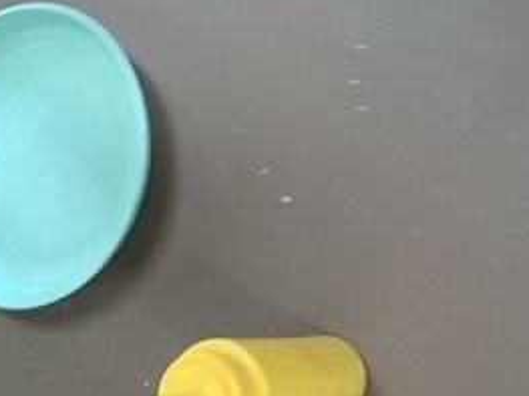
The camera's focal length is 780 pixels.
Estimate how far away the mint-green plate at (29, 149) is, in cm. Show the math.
Physical size ≈ 19.7 cm
Opposite edges: (29, 5), (29, 306)
Apparent size = 306 - 5 = 301 px
Distance = focal length * physical size / apparent size = 780 * 19.7 / 301 = 51.0 cm
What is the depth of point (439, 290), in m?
0.42
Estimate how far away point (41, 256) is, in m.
0.52
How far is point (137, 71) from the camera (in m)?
0.50
